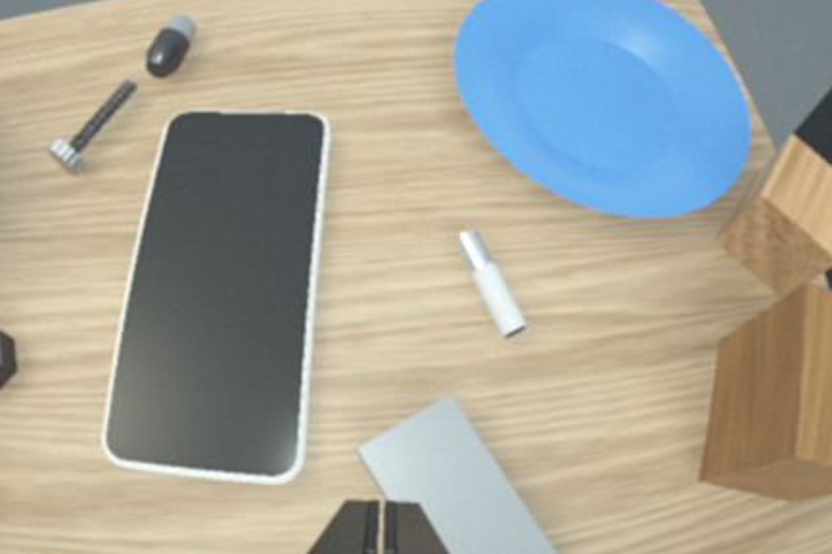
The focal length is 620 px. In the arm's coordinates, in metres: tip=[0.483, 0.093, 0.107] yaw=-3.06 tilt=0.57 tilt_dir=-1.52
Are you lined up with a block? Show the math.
Block: pixel (470, 507)
Where the gripper would land: (376, 517)
Offset right in the image ≈ 0.030 m
Offset up in the image ≈ 0.004 m
Image right, in the arm's axes = (cos(yaw), sin(yaw)) = (cos(-3.06), sin(-3.06)) = (-0.997, -0.082)
Image up, in the arm's axes = (-sin(yaw), cos(yaw)) = (0.082, -0.997)
Move = offset right × image right + offset up × image up = 0.030 × (-0.997, -0.082) + 0.004 × (0.082, -0.997) = (-0.030, -0.006) m
Goal = tip + move = (0.483, 0.093) + (-0.030, -0.006) = (0.453, 0.087) m
Length of the move = √((-0.030)² + (-0.006)²) = 0.031 m
Lined up (within 0.02 m)? 0.031 ≥ 0.02, so no
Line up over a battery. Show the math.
Battery: pixel (489, 284)
Where the gripper would land: (376, 517)
Offset right in the image ≈ 0.040 m
Offset up in the image ≈ 0.087 m
Image right, in the arm's axes = (cos(yaw), sin(yaw)) = (cos(-3.06), sin(-3.06)) = (-0.997, -0.082)
Image up, in the arm's axes = (-sin(yaw), cos(yaw)) = (0.082, -0.997)
Move = offset right × image right + offset up × image up = 0.040 × (-0.997, -0.082) + 0.087 × (0.082, -0.997) = (-0.033, -0.090) m
Goal = tip + move = (0.483, 0.093) + (-0.033, -0.090) = (0.450, 0.003) m
Length of the move = √((-0.033)² + (-0.090)²) = 0.096 m
Lined up to begin with (within 0.02 m)? 0.096 ≥ 0.02, so no
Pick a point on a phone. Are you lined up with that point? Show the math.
Phone: pixel (223, 300)
Where the gripper would land: (376, 517)
Offset right in the image ≈ -0.061 m
Offset up in the image ≈ 0.076 m
Image right, in the arm's axes = (cos(yaw), sin(yaw)) = (cos(-3.06), sin(-3.06)) = (-0.997, -0.082)
Image up, in the arm's axes = (-sin(yaw), cos(yaw)) = (0.082, -0.997)
Move = offset right × image right + offset up × image up = -0.061 × (-0.997, -0.082) + 0.076 × (0.082, -0.997) = (0.067, -0.071) m
Goal = tip + move = (0.483, 0.093) + (0.067, -0.071) = (0.550, 0.022) m
Length of the move = √(0.067² + (-0.071)²) = 0.098 m
Lined up (within 0.02 m)? 0.098 ≥ 0.02, so no
